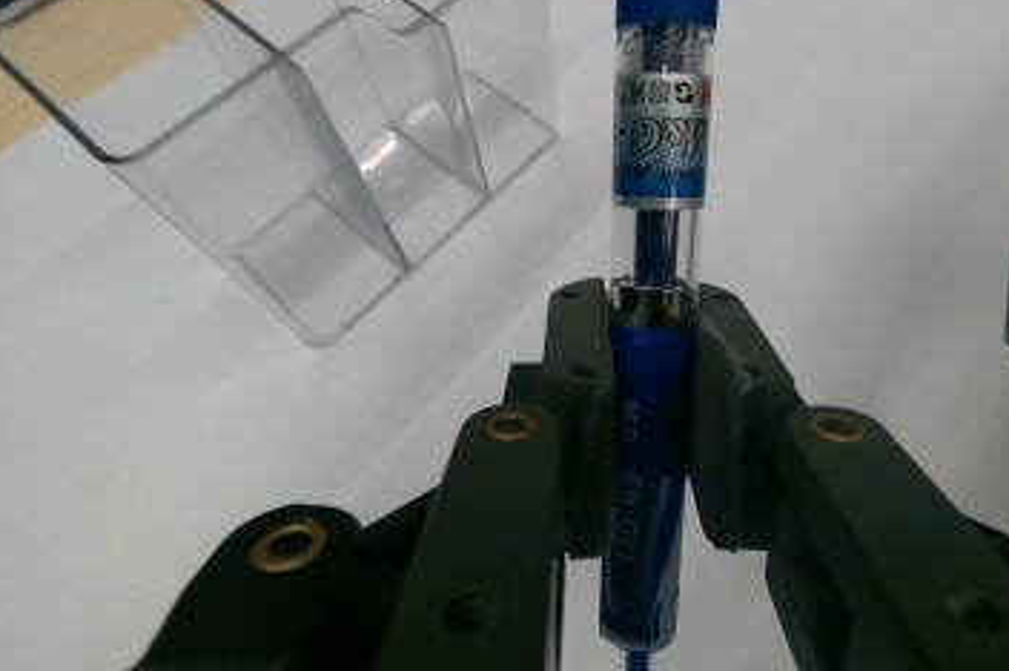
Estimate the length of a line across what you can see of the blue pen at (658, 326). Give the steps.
Actual size ≈ 1.2 cm
Edge pixels: (611, 325), (692, 327)
Apparent size = sqrt((692 - 611)^2 + (327 - 325)^2) = 81 px
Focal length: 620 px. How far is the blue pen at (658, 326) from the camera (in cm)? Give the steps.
Depth = focal length * actual size / apparent size = 620 * 1.2 / 81 = 9.2 cm
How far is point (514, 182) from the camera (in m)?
0.246
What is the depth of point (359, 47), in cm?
14.9
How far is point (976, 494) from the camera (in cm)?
19.6
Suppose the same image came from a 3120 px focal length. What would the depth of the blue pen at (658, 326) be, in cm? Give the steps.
Depth = focal length * actual size / apparent size = 3120 * 1.2 / 81 = 46.2 cm
